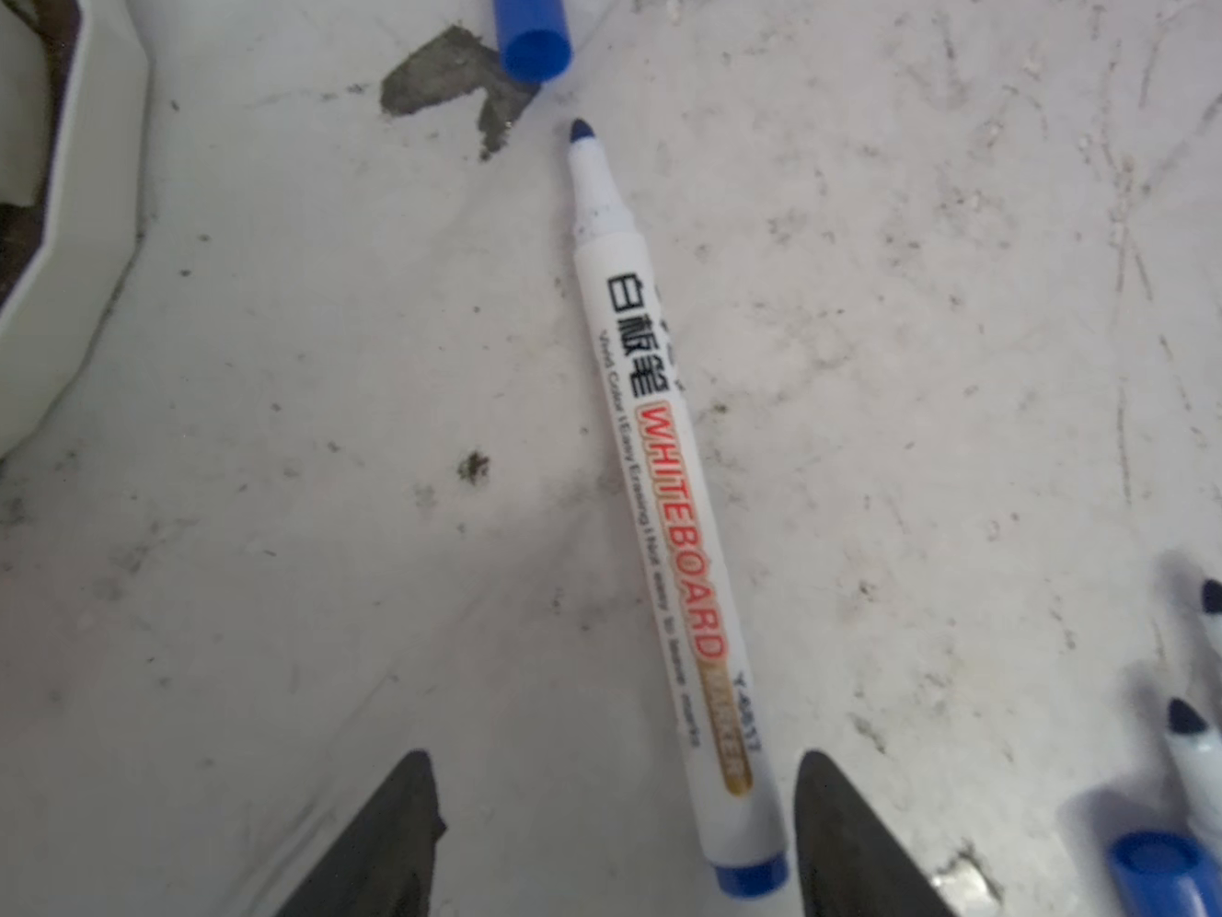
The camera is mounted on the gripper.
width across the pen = 0.5 inches
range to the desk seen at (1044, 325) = 4.6 inches
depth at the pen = 4.1 inches
